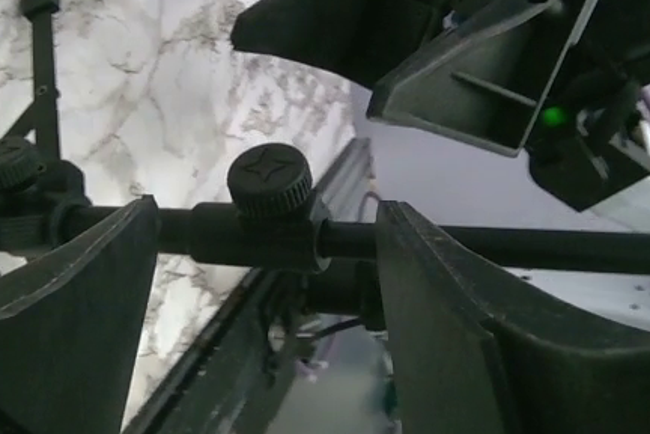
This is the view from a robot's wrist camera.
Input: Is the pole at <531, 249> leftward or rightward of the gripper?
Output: I'd say right.
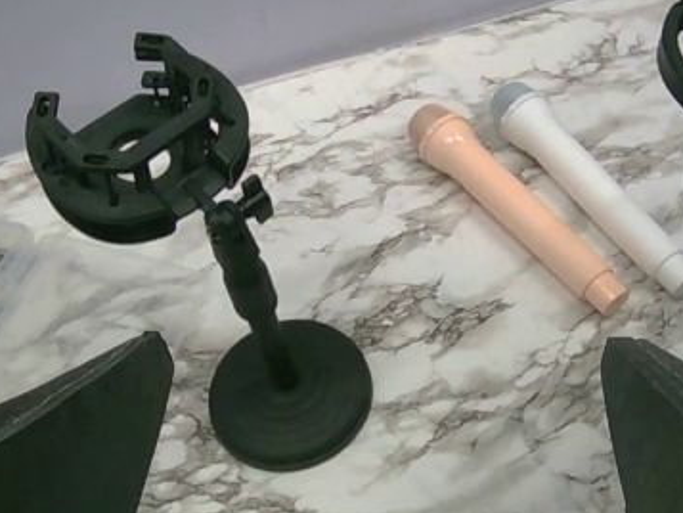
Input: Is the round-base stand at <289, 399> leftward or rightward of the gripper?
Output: I'd say left.
